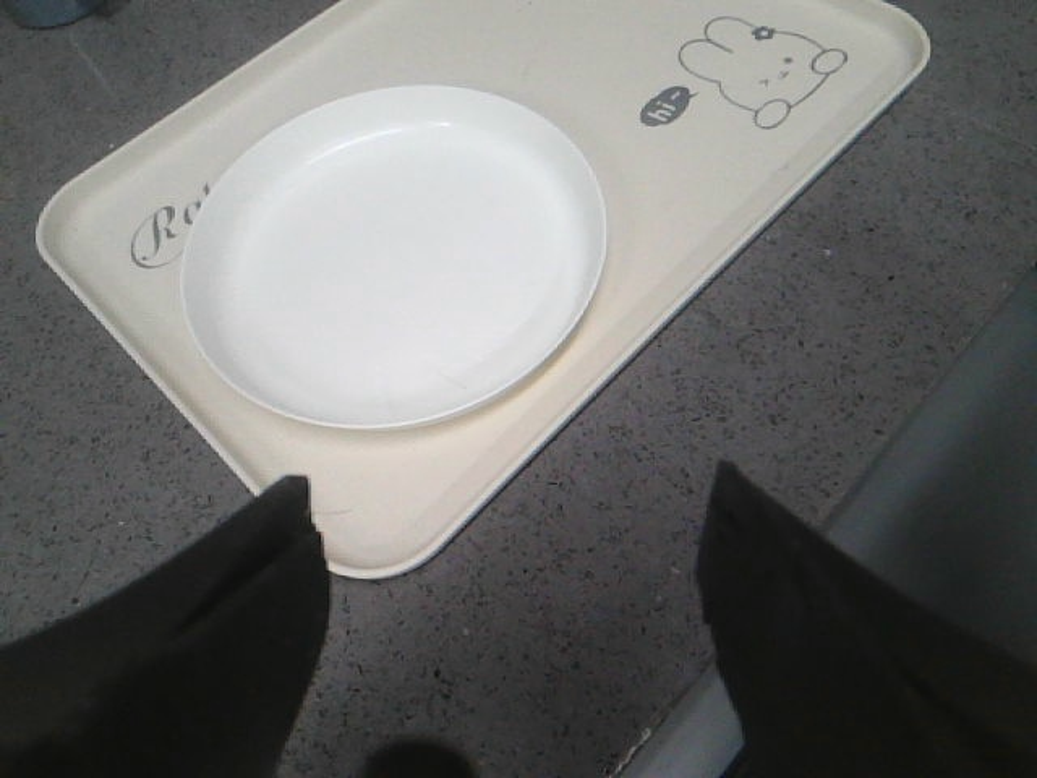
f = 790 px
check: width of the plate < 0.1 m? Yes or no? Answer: No
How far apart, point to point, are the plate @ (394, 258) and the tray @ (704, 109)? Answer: About 0.169 m
